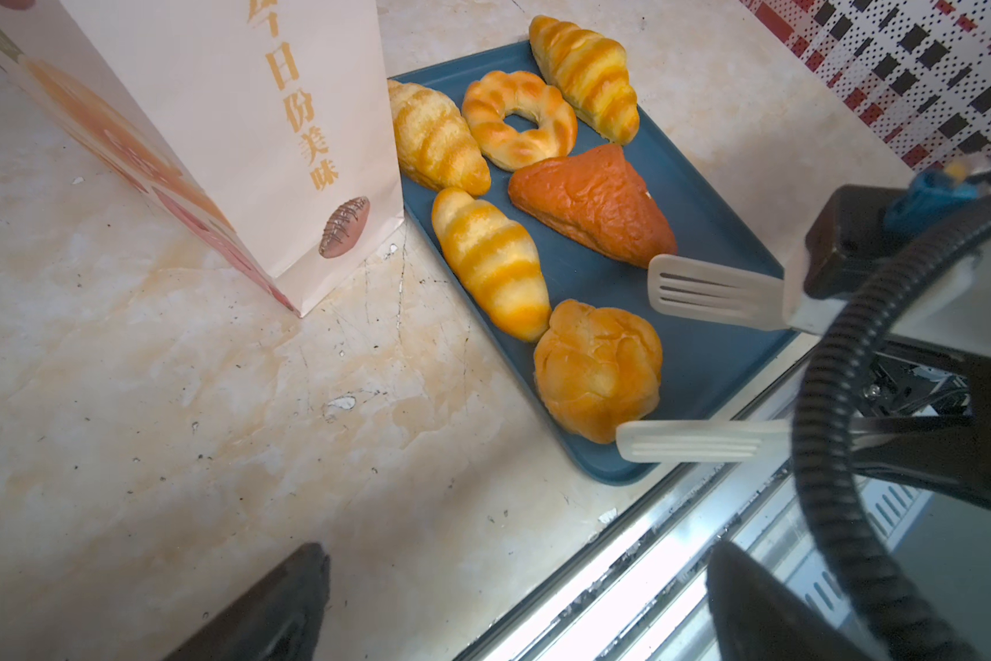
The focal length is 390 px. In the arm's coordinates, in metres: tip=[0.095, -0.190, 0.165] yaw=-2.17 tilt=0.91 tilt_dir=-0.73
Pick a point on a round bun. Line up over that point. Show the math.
Round bun: at (598, 353)
Spot straight below the gripper: (466, 550)
Offset right in the picture ≈ 0.075 m
Offset up in the picture ≈ 0.106 m
Picture right, in the arm's axes = (cos(yaw), sin(yaw)) = (cos(-2.17), sin(-2.17)) = (-0.564, -0.826)
Picture up, in the arm's axes = (-sin(yaw), cos(yaw)) = (0.826, -0.564)
Move = offset right × picture right + offset up × picture up = 0.075 × (-0.564, -0.826) + 0.106 × (0.826, -0.564) = (0.045, -0.122) m
New position = tip + move = (0.095, -0.190) + (0.045, -0.122) = (0.140, -0.312) m
Length of the move = √(0.045² + (-0.122)²) = 0.130 m
Already lined up (within 0.02 m)? 0.130 ≥ 0.02, so no
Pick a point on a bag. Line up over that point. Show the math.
Bag: at (228, 102)
Spot straight below the gripper: (466, 550)
Offset right in the picture ≈ -0.110 m
Offset up in the picture ≈ 0.150 m
Picture right, in the arm's axes = (cos(yaw), sin(yaw)) = (cos(-2.17), sin(-2.17)) = (-0.564, -0.826)
Picture up, in the arm's axes = (-sin(yaw), cos(yaw)) = (0.826, -0.564)
Move = offset right × picture right + offset up × picture up = -0.110 × (-0.564, -0.826) + 0.150 × (0.826, -0.564) = (0.186, 0.006) m
New position = tip + move = (0.095, -0.190) + (0.186, 0.006) = (0.281, -0.184) m
Length of the move = √(0.186² + 0.006²) = 0.186 m
Already lined up (within 0.02 m)? 0.186 ≥ 0.02, so no
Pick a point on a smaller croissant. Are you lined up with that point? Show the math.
Smaller croissant: at (583, 61)
Spot straight below the gripper: (466, 550)
Offset right in the picture ≈ 0.084 m
Offset up in the picture ≈ 0.378 m
Picture right, in the arm's axes = (cos(yaw), sin(yaw)) = (cos(-2.17), sin(-2.17)) = (-0.564, -0.826)
Picture up, in the arm's axes = (-sin(yaw), cos(yaw)) = (0.826, -0.564)
Move = offset right × picture right + offset up × picture up = 0.084 × (-0.564, -0.826) + 0.378 × (0.826, -0.564) = (0.265, -0.283) m
New position = tip + move = (0.095, -0.190) + (0.265, -0.283) = (0.360, -0.473) m
Length of the move = √(0.265² + (-0.283)²) = 0.388 m
Lined up (within 0.02 m)? 0.388 ≥ 0.02, so no
